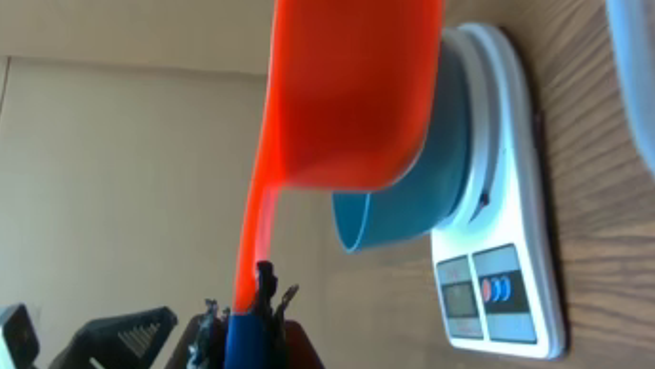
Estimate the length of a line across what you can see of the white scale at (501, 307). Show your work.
Real span ≈ 20.7 cm
Edges: (459, 28), (507, 355)
Span in the image = √((507 − 459)² + (355 − 28)²) = 331 px
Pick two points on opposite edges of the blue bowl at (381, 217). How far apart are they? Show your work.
Real span ≈ 11.3 cm
Edges: (359, 249), (467, 100)
Span in the image = √((467 − 359)² + (249 − 100)²) = 184 px
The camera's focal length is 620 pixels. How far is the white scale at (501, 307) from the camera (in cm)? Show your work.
Distance = focal length × real span / span in the image = 620 × 20.7 / 331 = 38.8 cm
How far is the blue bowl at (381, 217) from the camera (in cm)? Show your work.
Distance = focal length × real span / span in the image = 620 × 11.3 / 184 = 38.1 cm
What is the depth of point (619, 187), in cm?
29.4
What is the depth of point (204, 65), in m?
1.177
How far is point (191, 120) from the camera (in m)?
1.213
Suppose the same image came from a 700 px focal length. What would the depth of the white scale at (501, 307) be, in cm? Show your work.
Distance = focal length × real span / span in the image = 700 × 20.7 / 331 = 43.8 cm
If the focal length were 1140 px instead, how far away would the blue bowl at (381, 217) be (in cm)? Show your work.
Distance = focal length × real span / span in the image = 1140 × 11.3 / 184 = 70.0 cm
